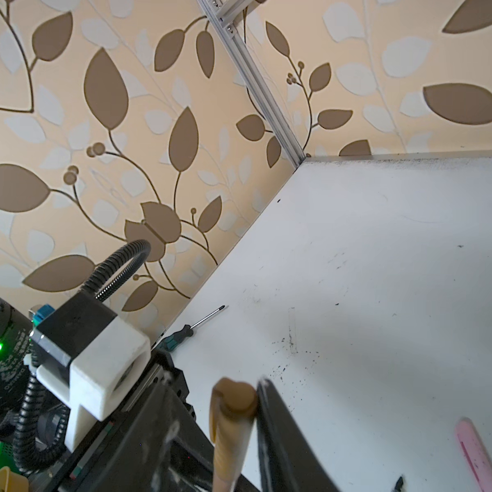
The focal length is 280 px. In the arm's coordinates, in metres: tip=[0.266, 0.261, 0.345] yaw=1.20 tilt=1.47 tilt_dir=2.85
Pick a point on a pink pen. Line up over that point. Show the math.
Pink pen: pixel (483, 470)
Where the gripper would land: (210, 396)
Offset right in the image: about 0.077 m
Offset up in the image: about 0.047 m (measured parallel to the ground, though from here the point appears below the landing spot)
Image right, in the arm's axes = (cos(yaw), sin(yaw)) = (cos(1.20), sin(1.20)) = (0.362, 0.932)
Image up, in the arm's axes = (-sin(yaw), cos(yaw)) = (-0.932, 0.362)
Move = offset right * image right + offset up * image up = 0.077 * (0.362, 0.932) + 0.047 * (-0.932, 0.362) = (-0.016, 0.089) m
New position = tip + move = (0.266, 0.261) + (-0.016, 0.089) = (0.250, 0.350) m
Length of the move = sqrt((-0.016)^2 + 0.089^2) = 0.090 m
Lined up to begin with (within 0.02 m)? 0.090 >= 0.02, so no
